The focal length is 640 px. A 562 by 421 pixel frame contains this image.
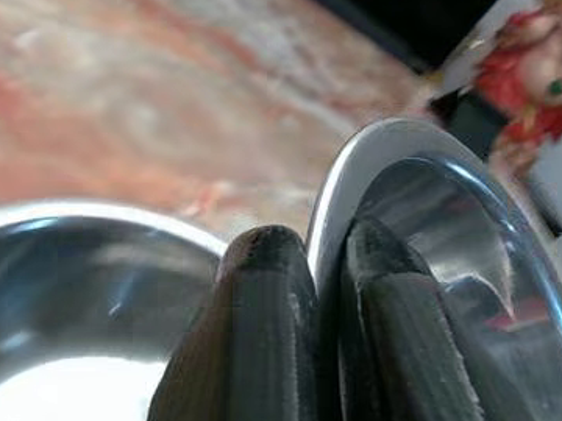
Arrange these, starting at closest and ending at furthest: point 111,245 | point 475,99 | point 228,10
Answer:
point 111,245 → point 228,10 → point 475,99

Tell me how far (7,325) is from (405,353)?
13.7cm

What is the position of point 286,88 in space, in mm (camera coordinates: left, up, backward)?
(-4, 102, -525)

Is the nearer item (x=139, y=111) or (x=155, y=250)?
(x=155, y=250)

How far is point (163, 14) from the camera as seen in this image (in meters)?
0.479

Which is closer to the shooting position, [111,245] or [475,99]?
[111,245]

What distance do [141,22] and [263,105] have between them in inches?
4.12

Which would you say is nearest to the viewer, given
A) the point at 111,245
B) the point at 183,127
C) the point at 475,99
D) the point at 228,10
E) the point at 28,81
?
the point at 111,245

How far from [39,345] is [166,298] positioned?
0.041 metres

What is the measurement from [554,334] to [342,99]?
1.475 ft

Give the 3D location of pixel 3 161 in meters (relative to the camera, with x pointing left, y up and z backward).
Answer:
(0.114, 0.020, -0.257)

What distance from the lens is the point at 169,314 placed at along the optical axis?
0.203 metres

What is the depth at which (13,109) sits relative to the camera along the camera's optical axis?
28.5cm

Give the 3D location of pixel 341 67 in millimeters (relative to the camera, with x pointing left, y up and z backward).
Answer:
(-64, 153, -678)

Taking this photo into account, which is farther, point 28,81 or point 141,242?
point 28,81

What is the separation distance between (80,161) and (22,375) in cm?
13.3

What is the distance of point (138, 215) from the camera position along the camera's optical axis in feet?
0.644

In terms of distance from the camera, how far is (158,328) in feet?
0.662

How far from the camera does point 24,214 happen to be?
6.73 inches

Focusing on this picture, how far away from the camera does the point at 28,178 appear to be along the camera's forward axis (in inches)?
10.15

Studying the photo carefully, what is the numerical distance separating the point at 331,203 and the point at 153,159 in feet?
0.790

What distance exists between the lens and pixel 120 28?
41.7 cm

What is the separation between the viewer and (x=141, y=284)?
0.651 feet
